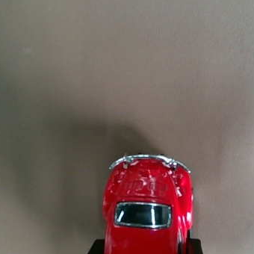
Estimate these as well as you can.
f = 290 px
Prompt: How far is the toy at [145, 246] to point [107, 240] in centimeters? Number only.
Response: 1.8

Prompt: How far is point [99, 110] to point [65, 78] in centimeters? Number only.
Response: 2.4

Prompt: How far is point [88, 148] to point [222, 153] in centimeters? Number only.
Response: 7.2

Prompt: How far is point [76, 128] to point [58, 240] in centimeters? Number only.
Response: 7.0

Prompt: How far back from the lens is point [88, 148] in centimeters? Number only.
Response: 16.2

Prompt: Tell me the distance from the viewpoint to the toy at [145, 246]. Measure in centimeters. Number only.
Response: 12.3

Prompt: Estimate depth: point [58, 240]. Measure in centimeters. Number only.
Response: 17.6

